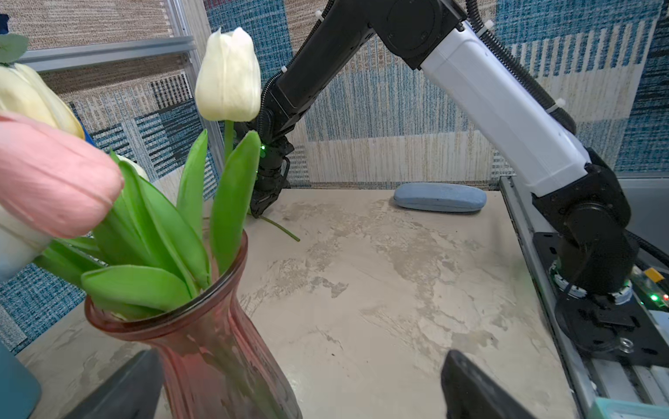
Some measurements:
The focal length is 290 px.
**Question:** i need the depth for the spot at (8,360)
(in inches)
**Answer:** 12.2 in.

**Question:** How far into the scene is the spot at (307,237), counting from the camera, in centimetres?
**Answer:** 58.1 cm.

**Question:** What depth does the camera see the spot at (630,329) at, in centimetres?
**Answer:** 34.7 cm.

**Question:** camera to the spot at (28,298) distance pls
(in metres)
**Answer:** 0.447 m.

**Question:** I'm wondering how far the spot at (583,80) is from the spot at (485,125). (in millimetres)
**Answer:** 363 mm.

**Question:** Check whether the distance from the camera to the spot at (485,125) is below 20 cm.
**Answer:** No.

